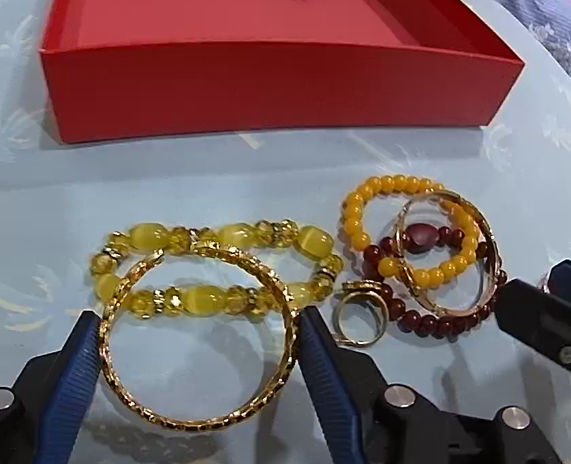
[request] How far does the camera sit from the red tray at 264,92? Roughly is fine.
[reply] 17 cm
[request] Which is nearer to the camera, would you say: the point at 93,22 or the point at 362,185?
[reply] The point at 362,185
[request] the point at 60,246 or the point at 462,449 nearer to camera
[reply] The point at 462,449
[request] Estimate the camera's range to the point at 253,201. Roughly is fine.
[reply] 17 cm
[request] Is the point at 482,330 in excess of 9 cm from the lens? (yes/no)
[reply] Yes
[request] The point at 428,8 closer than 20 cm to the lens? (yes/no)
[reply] No
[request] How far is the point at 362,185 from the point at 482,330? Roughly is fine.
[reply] 8 cm
